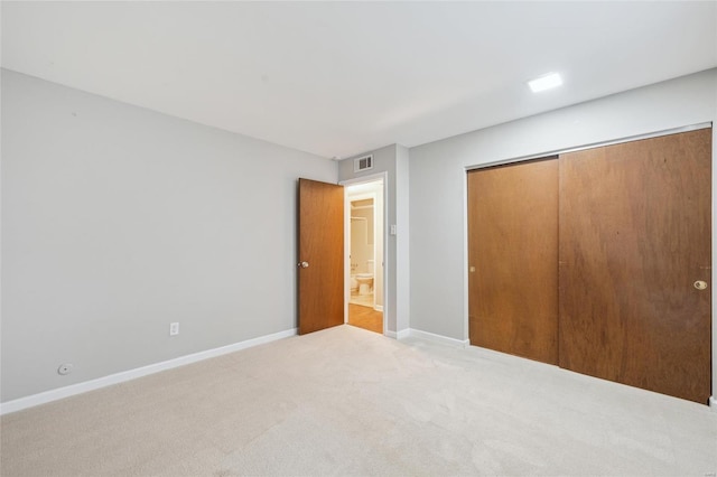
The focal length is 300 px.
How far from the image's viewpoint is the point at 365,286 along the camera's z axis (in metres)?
6.83

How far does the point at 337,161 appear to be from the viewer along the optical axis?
15.4ft

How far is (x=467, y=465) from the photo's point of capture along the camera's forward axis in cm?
166

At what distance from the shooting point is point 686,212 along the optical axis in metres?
2.32

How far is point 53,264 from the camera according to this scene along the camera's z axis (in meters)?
2.38

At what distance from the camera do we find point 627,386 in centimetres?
254

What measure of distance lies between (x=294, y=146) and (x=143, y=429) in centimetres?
325

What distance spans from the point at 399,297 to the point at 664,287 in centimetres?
245

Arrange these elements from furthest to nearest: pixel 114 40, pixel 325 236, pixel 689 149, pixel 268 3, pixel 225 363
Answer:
pixel 325 236 > pixel 225 363 > pixel 689 149 > pixel 114 40 > pixel 268 3

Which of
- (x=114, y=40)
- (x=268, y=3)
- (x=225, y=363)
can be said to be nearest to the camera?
(x=268, y=3)

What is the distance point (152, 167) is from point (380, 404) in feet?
9.64

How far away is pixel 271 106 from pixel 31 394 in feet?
9.75

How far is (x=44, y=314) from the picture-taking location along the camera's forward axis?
2.35 m

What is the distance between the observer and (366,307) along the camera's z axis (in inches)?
227

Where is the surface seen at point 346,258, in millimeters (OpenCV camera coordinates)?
(-179, 298, 4613)

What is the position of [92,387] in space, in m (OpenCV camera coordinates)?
(-2.22, 1.25, 2.53)

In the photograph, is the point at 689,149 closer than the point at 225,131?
Yes

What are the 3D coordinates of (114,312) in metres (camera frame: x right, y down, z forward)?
(-2.15, 0.66, 2.67)

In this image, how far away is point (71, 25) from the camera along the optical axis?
5.91 ft

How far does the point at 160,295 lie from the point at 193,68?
205cm

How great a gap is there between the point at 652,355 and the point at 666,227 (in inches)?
40.6

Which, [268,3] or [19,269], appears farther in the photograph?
[19,269]

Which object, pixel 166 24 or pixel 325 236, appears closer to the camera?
pixel 166 24
